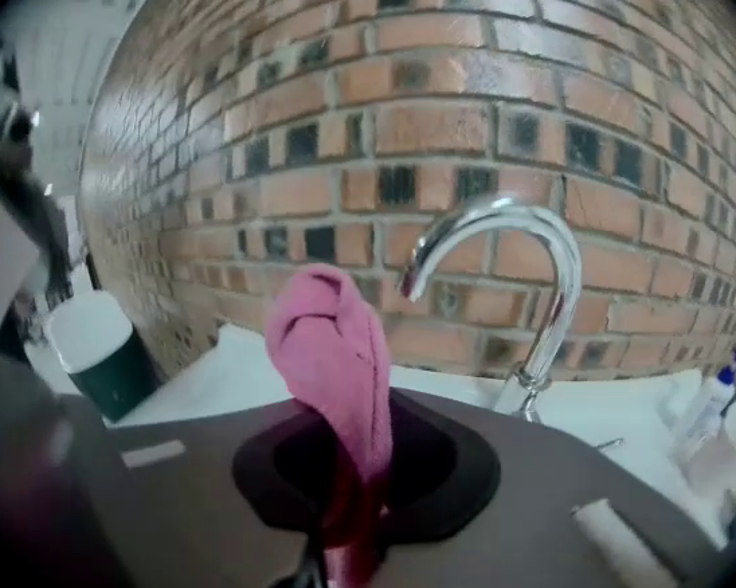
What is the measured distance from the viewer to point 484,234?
0.603 feet

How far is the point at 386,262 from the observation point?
0.752 ft

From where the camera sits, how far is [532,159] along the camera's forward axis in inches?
5.49

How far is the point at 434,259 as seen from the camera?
4.90 inches

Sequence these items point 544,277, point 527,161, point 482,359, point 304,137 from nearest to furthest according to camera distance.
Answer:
1. point 527,161
2. point 544,277
3. point 304,137
4. point 482,359

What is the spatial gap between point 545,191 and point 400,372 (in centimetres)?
27.6

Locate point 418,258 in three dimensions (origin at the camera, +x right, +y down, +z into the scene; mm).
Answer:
(33, -23, 129)

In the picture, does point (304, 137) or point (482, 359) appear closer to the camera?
point (304, 137)

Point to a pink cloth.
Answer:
(337, 356)

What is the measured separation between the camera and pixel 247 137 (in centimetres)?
21.9

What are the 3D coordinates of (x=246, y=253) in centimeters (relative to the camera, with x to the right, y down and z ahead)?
(-19.4, -6.5, 29.4)

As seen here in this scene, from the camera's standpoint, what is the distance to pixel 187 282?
0.395 meters

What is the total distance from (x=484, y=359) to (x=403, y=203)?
21.5 cm

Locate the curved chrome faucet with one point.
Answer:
(567, 277)

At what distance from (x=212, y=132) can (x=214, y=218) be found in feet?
0.481

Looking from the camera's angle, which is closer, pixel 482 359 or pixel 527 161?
pixel 527 161

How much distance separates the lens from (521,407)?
0.157 m

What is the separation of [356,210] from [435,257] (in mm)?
130

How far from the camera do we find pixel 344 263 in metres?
0.246
